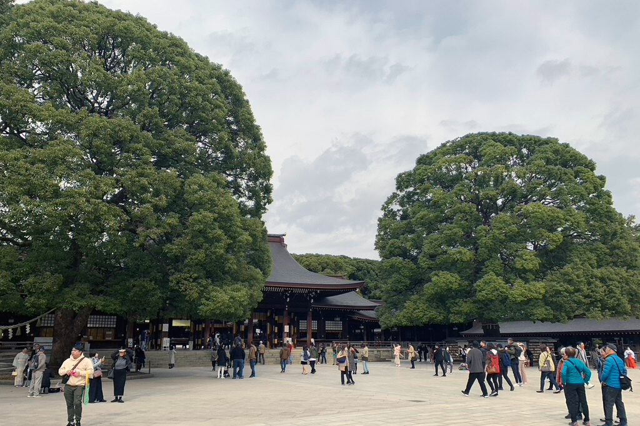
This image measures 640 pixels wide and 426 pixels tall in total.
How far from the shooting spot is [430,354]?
3356 centimetres

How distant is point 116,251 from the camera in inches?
699

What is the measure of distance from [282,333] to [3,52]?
84.0 ft

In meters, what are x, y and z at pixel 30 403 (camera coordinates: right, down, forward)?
(-7.42, 4.89, 13.27)

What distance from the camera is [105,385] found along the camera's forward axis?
17891mm

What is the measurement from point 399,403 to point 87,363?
24.3ft

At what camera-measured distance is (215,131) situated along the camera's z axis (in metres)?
21.6

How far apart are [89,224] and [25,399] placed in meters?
5.29

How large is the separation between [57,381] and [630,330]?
1109 inches

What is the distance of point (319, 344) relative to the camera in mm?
37625

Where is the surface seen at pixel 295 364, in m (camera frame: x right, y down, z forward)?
(-1.47, 9.00, 30.77)

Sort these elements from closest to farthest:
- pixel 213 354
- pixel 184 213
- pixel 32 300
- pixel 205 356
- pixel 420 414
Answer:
1. pixel 420 414
2. pixel 32 300
3. pixel 184 213
4. pixel 213 354
5. pixel 205 356

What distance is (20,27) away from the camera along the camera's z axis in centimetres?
1864

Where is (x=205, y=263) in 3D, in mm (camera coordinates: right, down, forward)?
(-4241, 1884, 19156)

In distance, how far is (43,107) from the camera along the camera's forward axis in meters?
17.6

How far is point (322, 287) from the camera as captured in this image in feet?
115

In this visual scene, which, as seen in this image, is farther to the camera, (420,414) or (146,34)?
(146,34)

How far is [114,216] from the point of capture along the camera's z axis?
1717cm

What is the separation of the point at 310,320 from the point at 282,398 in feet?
73.6

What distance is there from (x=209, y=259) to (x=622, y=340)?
2485cm

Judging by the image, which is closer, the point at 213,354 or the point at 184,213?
the point at 184,213

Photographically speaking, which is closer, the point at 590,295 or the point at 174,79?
the point at 174,79

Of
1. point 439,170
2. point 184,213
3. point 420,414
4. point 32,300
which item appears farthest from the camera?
point 439,170
